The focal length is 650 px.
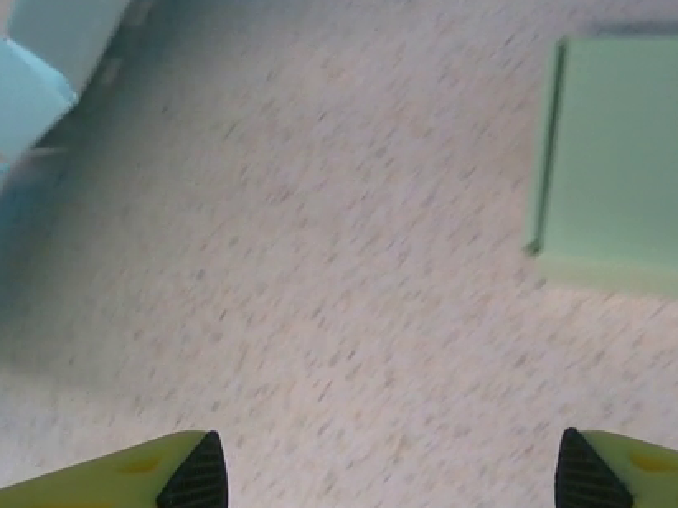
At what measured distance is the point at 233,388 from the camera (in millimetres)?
352

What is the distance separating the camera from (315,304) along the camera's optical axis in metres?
0.34

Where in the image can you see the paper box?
[75, 2]

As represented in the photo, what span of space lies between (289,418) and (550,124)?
19.2 centimetres

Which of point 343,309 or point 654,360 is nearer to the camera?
point 654,360

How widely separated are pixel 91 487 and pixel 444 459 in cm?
24.8

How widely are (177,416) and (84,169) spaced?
17.8cm

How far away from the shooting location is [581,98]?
0.27m

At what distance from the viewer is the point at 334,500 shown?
1.041ft

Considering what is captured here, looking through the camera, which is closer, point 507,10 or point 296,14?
point 507,10

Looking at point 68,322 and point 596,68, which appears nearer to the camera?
point 596,68

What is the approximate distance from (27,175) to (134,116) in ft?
0.29

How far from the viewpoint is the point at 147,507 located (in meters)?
0.07

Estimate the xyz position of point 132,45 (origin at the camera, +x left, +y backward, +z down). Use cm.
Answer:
(14.0, -44.3, -14.3)

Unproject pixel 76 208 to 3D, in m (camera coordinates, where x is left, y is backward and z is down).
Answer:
(0.168, -0.425, -0.030)

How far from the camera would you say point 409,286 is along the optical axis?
0.33m

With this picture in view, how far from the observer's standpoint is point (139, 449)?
87 mm

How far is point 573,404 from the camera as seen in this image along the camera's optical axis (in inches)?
11.23
